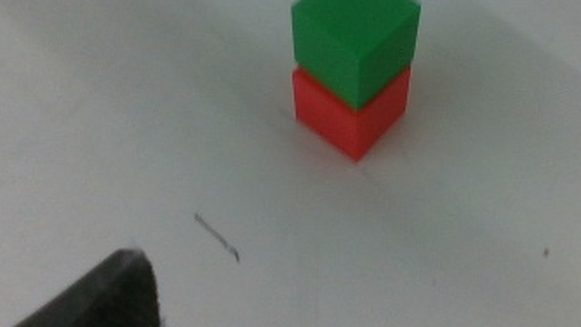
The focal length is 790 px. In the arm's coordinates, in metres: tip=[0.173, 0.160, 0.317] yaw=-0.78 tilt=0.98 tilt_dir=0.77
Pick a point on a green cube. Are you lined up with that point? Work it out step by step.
Green cube: at (357, 30)
Spot straight below the gripper: below the image
Error right in the image ≈ -0.001 m
Error up in the image ≈ 0.223 m
Image right, in the arm's axes = (cos(yaw), sin(yaw)) = (cos(-0.78), sin(-0.78)) = (0.711, -0.703)
Image up, in the arm's axes = (-sin(yaw), cos(yaw)) = (0.703, 0.711)
Move = error right × image right + error up × image up = -0.001 × (0.711, -0.703) + 0.223 × (0.703, 0.711) = (0.156, 0.159) m
New position = tip + move = (0.173, 0.160) + (0.156, 0.159) = (0.329, 0.319) m
Distance to move = √(0.156² + 0.159²) = 0.223 m
Lined up (within 0.02 m)? 0.223 ≥ 0.02, so no
